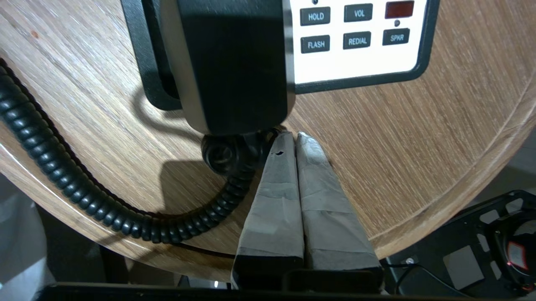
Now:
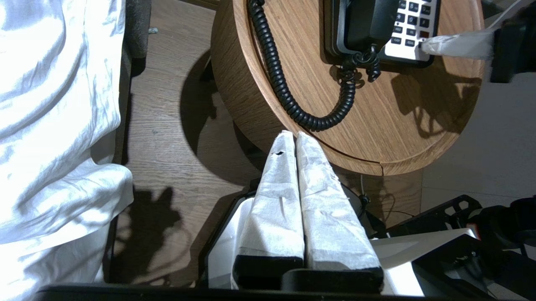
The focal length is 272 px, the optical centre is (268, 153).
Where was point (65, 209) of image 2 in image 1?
out of view
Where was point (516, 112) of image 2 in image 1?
out of view
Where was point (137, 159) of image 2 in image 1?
hidden
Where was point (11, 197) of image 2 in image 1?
out of view
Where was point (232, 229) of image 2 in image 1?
hidden
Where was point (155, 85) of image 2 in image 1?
hidden
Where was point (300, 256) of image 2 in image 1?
on the gripper
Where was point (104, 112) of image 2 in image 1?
out of view
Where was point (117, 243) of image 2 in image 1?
hidden
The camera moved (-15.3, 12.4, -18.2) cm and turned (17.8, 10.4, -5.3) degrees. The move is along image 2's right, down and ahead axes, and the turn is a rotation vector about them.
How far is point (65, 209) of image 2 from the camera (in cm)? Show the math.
In image 1: out of view, so can't triangulate
Depth by eye ≈ 25.1 cm
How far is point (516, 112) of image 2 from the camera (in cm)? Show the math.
In image 1: out of view, so can't triangulate
Depth by eye ≈ 89.9 cm
